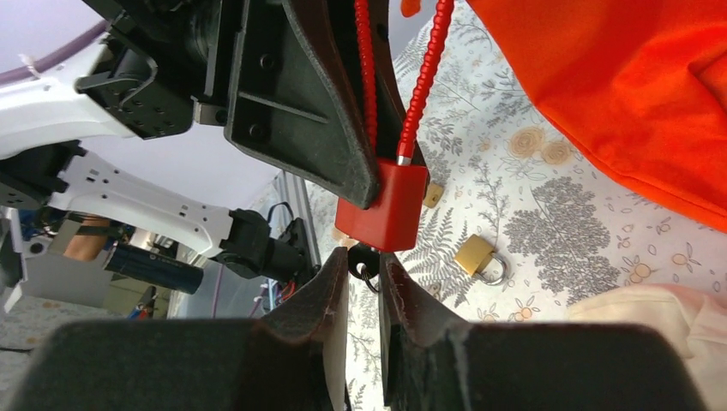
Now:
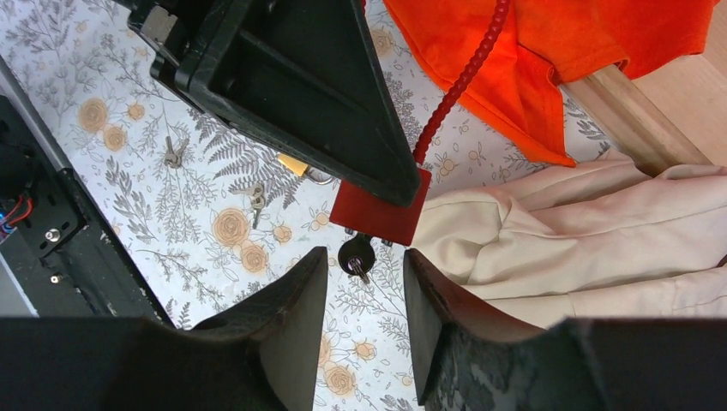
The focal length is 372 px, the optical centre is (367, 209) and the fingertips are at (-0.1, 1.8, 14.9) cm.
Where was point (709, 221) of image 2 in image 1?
out of view
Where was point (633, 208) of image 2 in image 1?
out of view
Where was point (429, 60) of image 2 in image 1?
[604, 158]
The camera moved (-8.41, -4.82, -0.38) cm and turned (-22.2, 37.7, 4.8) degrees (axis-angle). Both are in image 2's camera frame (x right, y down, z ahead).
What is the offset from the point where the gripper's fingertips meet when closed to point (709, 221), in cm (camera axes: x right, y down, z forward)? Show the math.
Same point in image 1: out of view, so can't triangulate
Estimated depth ≈ 24.1 cm
Right of the camera ≈ 22.5 cm
Down from the camera ≈ 0.8 cm
From the fingertips = (right, down, depth) - fingertips = (22.5, 0.8, 24.1) - (-0.1, 1.8, 14.9) = (22.6, -1.0, 9.2) cm
Between the fingers? no
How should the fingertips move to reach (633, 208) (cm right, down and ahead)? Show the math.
Same point in image 1: out of view, so can't triangulate
Estimated depth ≈ 25.0 cm
Right of the camera ≈ 18.1 cm
Down from the camera ≈ -0.1 cm
From the fingertips = (right, down, depth) - fingertips = (18.1, -0.1, 25.0) - (-0.1, 1.8, 14.9) = (18.2, -1.9, 10.1) cm
Between the fingers? no
